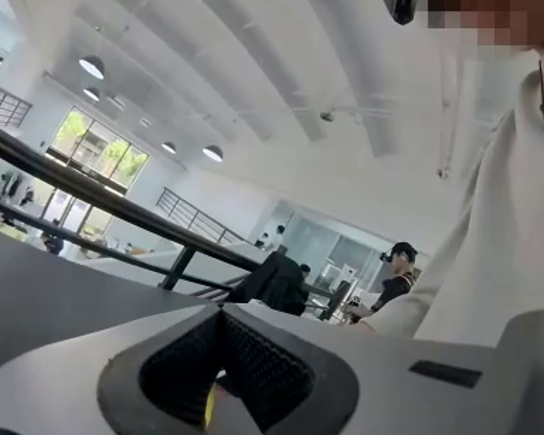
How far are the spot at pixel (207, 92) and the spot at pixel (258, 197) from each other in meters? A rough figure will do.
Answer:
approximately 2.6 metres
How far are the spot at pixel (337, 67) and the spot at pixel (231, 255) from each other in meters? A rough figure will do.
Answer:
approximately 2.6 metres
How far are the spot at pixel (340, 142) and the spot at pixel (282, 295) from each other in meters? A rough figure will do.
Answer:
approximately 3.5 metres
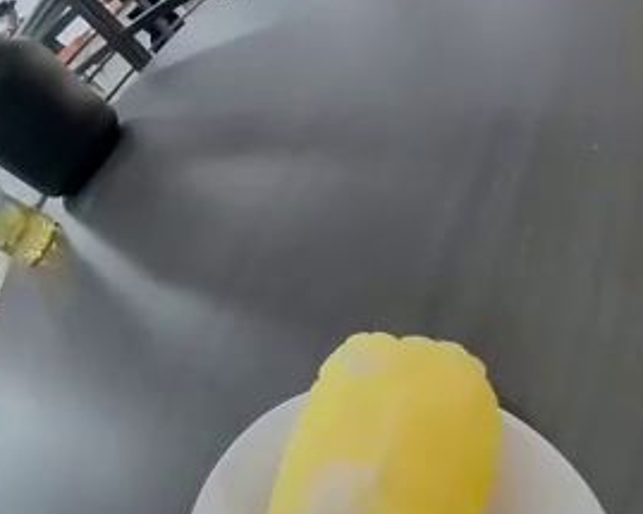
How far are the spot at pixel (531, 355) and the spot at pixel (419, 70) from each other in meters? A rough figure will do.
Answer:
approximately 0.2 metres
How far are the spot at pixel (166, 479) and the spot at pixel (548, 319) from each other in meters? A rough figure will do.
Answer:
approximately 0.2 metres
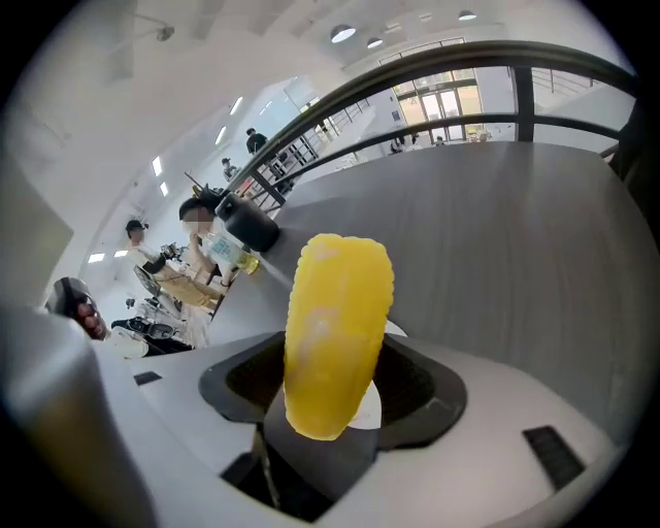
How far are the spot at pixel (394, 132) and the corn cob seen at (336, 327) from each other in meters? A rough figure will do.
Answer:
approximately 0.7 metres
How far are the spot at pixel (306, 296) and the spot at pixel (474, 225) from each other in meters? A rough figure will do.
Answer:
approximately 0.3 metres
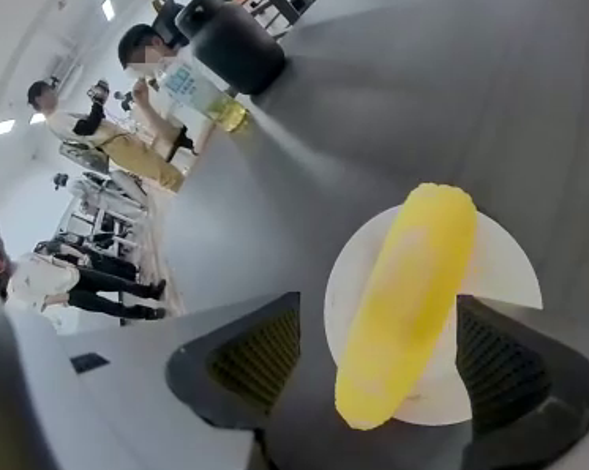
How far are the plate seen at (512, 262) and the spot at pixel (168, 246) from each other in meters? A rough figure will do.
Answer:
approximately 0.6 metres
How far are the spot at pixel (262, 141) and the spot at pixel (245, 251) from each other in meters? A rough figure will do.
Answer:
approximately 0.2 metres
